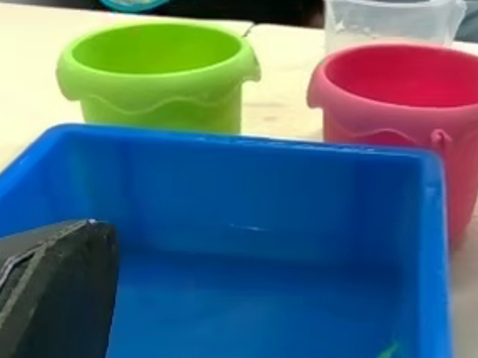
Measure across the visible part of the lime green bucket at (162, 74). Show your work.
Physical size ≈ 10.0 cm
Opposite edges: (57, 65), (242, 82)
Size in the image = √((242 - 57)² + (82 - 65)²) = 186 px
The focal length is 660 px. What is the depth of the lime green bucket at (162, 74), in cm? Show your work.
Distance from the camera = focal length × physical size / size in the image = 660 × 10.0 / 186 = 35.5 cm
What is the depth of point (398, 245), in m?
0.313
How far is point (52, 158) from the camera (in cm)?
30.7
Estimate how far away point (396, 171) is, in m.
0.300
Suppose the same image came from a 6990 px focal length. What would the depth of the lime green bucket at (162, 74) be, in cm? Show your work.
Distance from the camera = focal length × physical size / size in the image = 6990 × 10.0 / 186 = 375.8 cm
